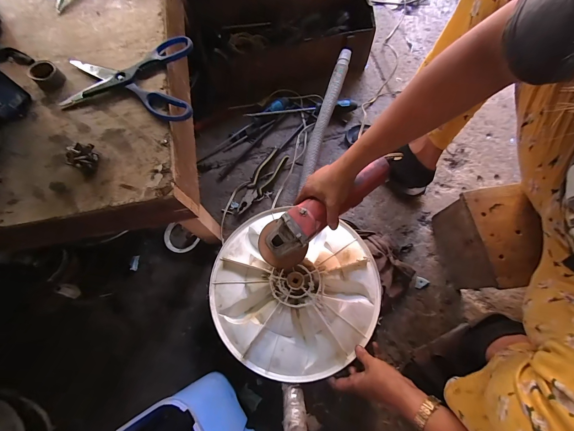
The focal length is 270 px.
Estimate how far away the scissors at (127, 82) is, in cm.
38.0
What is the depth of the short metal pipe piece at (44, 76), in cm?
38.0
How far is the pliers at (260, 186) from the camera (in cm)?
67.4
